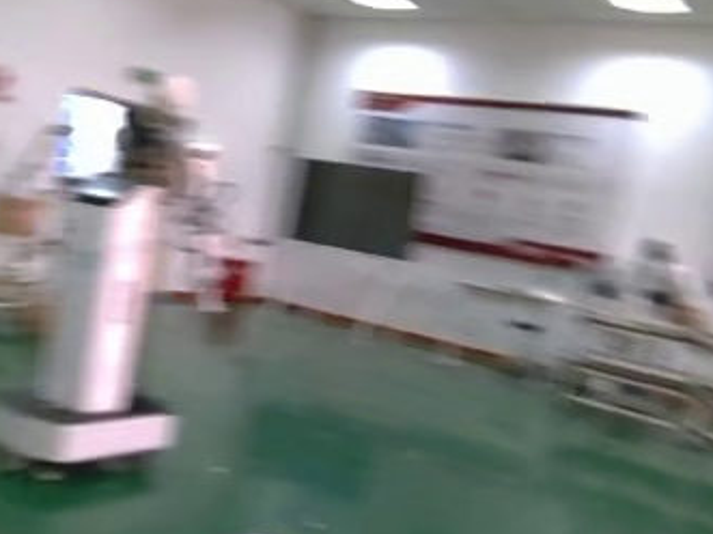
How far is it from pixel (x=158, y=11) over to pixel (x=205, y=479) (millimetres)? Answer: roughly 4617 millimetres
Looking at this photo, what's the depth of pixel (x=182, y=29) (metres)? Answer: roughly 7.050 metres
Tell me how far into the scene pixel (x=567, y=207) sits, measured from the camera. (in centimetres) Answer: roughly 682.9 centimetres
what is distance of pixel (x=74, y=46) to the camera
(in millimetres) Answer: roughly 6347 millimetres
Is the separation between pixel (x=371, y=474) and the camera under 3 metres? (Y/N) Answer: N
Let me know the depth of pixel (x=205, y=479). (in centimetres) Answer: roughly 341.2 centimetres
